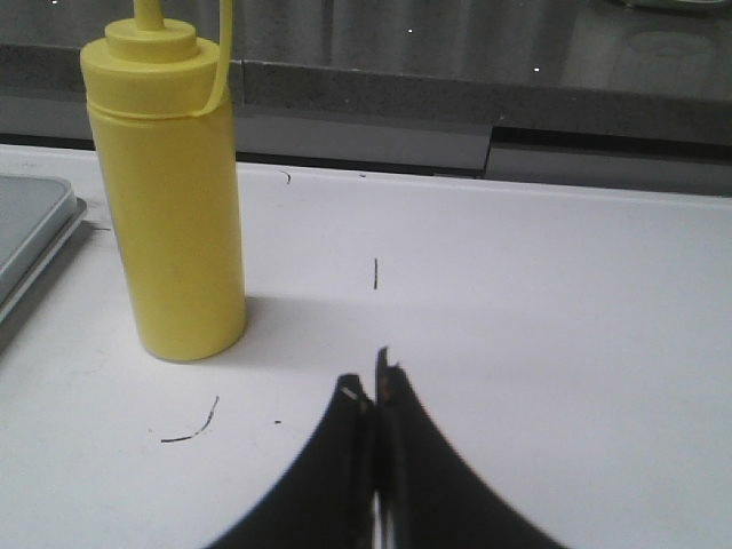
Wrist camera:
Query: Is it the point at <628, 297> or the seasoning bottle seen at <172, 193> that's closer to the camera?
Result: the seasoning bottle seen at <172, 193>
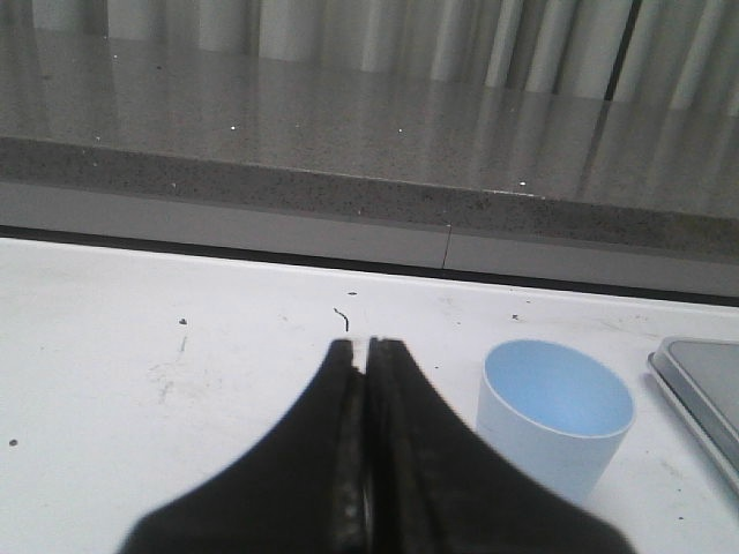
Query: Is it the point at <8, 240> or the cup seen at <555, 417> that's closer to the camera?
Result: the cup seen at <555, 417>
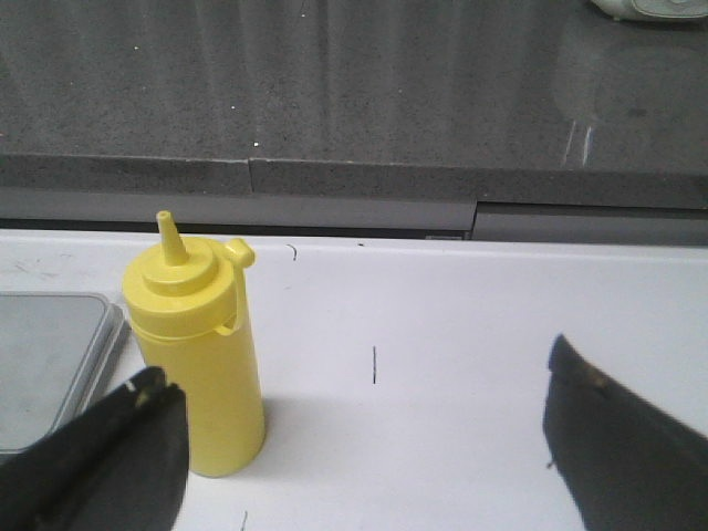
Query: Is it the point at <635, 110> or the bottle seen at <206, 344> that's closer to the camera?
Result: the bottle seen at <206, 344>
